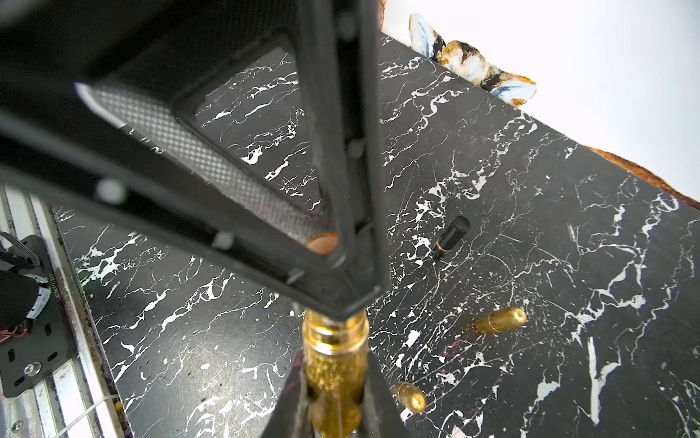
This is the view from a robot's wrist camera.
1. depth of the spot at pixel (64, 315)
31.2 centimeters.
2. What's the front-to-back distance from the spot at pixel (299, 400) to the spot at pixel (520, 125), relative to the camera?
36.5 centimeters.
3. Going by depth from the camera, is the spot at pixel (444, 177) the nearer one relative to the spot at pixel (518, 92)? True or false?
True.
4. Can you tell how far the spot at pixel (455, 66) is from the camera?
52.2 centimeters.
5. distance camera the spot at pixel (553, 114)
43.6 centimeters.
6. Using depth, how far is the spot at pixel (299, 400) from the spot at pixel (520, 125)?
53.1 centimeters.
7. Distance of the spot at pixel (553, 114) relative to the spot at pixel (455, 66)?
20.7 centimeters.
